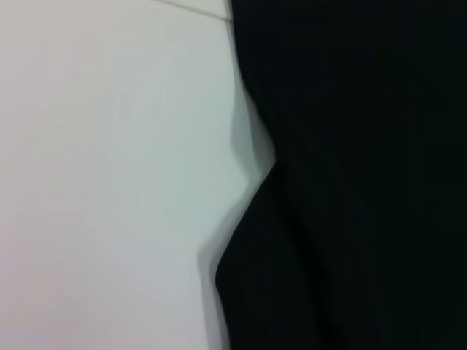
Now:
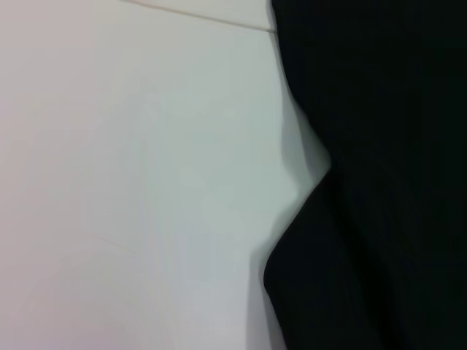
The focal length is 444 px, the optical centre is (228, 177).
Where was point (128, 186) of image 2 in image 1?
[65, 169]
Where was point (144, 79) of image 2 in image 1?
[90, 58]
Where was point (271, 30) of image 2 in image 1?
[227, 20]
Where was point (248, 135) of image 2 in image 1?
[197, 124]
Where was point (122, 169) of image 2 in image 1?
[59, 151]
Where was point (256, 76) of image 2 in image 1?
[209, 65]
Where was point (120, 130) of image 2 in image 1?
[59, 109]
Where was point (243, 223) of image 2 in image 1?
[187, 212]
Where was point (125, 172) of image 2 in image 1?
[63, 154]
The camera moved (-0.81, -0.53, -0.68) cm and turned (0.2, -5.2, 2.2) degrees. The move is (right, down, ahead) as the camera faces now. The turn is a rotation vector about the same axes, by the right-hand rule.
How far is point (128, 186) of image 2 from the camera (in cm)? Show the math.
In image 1: (65, 169)
Lens distortion: small
Without the rotation = (65, 169) rotated by (-0.2, 5.2, -2.2) degrees = (109, 176)
Parallax in x = 109 - 128 = -19 px
Pixels from centre = 109 - 228 = -119 px
Depth = (focal length * move right - pixels from centre * move ahead) / parallax = (444 * (-0.81) - (-119) * (-0.68)) / (-19) = (-359.64 - 80.92) / (-19) = -440.56 / (-19) = 23.2 cm
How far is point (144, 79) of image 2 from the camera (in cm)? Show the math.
In image 1: (90, 58)
Lens distortion: small
Without the rotation = (90, 58) rotated by (-0.2, 5.2, -2.2) degrees = (129, 67)
Parallax in x = 129 - 144 = -15 px
Pixels from centre = 129 - 228 = -99 px
Depth = (focal length * move right - pixels from centre * move ahead) / parallax = (444 * (-0.81) - (-99) * (-0.68)) / (-15) = (-359.64 - 67.32) / (-15) = -426.96 / (-15) = 28.5 cm
